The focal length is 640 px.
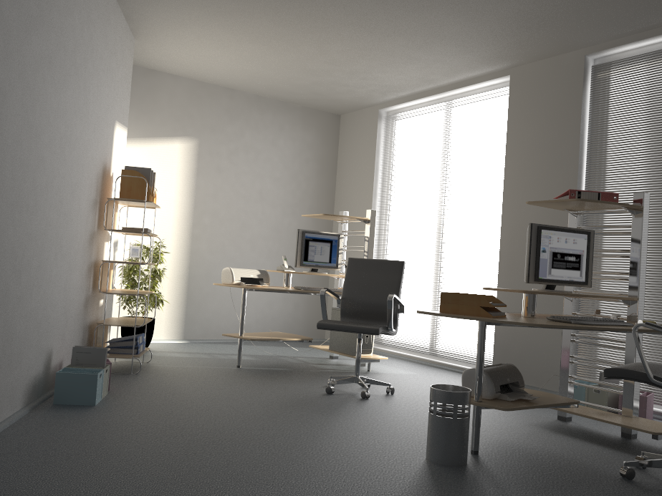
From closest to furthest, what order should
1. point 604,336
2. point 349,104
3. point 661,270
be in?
point 661,270 → point 604,336 → point 349,104

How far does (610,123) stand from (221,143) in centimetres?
420

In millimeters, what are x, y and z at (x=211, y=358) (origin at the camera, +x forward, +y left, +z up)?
(6096, 1144, -1065)

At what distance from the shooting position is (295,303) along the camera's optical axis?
26.4 feet

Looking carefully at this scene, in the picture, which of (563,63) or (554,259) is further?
(563,63)

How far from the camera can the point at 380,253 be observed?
7.74 m

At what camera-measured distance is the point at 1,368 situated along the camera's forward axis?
10.6 ft

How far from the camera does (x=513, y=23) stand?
199 inches

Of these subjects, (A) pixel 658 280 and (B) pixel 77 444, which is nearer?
(B) pixel 77 444

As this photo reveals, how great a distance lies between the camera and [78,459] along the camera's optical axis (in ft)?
9.38

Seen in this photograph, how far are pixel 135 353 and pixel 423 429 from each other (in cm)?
252

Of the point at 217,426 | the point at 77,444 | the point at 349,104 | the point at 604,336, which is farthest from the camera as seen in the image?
the point at 349,104

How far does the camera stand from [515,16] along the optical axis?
4.91 meters

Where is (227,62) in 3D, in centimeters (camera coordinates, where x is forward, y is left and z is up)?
(655, 107, 191)

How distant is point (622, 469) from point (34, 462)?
109 inches

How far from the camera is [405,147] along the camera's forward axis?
292 inches

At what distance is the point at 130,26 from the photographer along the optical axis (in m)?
5.73

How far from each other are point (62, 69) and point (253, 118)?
3.92m

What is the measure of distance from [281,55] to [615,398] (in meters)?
4.23

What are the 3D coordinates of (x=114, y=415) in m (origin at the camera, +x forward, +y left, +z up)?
(3.68, 1.25, -0.97)

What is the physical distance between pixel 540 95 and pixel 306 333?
4078 mm

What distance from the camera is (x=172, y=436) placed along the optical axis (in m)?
3.32
